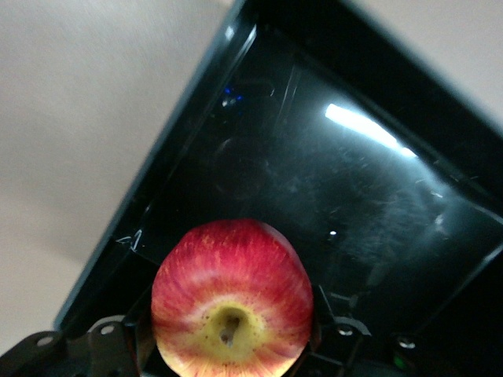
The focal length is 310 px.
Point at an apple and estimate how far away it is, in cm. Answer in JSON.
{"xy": [232, 302], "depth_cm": 11.4}
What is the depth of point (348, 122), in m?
0.245
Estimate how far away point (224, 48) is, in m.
0.218
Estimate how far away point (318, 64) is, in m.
0.228
